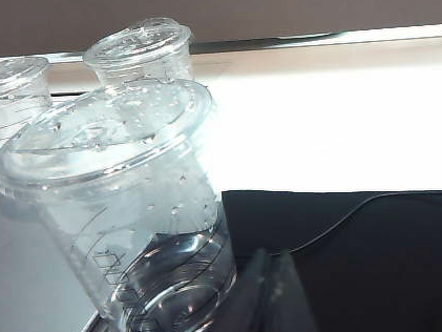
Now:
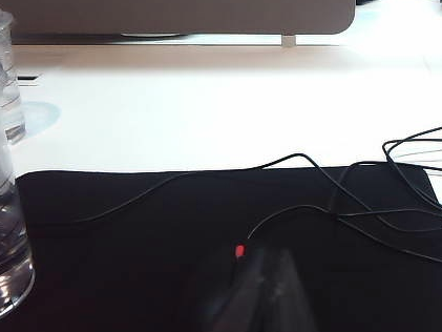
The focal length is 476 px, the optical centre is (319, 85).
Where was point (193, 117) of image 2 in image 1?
[371, 124]
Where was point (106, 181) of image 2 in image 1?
[298, 202]
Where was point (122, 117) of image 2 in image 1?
[296, 126]
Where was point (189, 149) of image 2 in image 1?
[377, 164]
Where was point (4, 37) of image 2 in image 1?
[185, 52]
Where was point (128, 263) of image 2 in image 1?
[346, 310]
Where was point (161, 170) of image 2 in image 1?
[352, 190]
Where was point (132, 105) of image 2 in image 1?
[304, 113]
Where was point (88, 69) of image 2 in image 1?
[252, 76]
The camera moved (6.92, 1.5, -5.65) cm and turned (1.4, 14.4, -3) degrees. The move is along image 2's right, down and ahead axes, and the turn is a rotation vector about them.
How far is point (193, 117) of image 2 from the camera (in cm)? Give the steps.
Same point in image 1: (371, 124)
Lens distortion: small
Corrected for the turn = (371, 124) rotated by (-1.4, -14.4, 3) degrees = (248, 136)
Shift in x = 248 − 193 = 55 px
Pixels from centre = 248 − 319 = -71 px
Depth = (focal length × move right − pixels from centre × move ahead) ÷ shift = (476 × 6.92 − (-71) × (-5.65)) ÷ 55 = (3293.92 − 401.15) ÷ 55 = 2892.77 ÷ 55 = 52.6 cm
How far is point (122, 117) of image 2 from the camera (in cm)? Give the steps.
Same point in image 1: (296, 126)
Lens distortion: small
Corrected for the turn = (296, 126) rotated by (-1.4, -14.4, 3) degrees = (169, 135)
Shift in x = 169 − 122 = 47 px
Pixels from centre = 169 − 319 = -150 px
Depth = (focal length × move right − pixels from centre × move ahead) ÷ shift = (476 × 6.92 − (-150) × (-5.65)) ÷ 47 = (3293.92 − 847.5) ÷ 47 = 2446.42 ÷ 47 = 52.1 cm
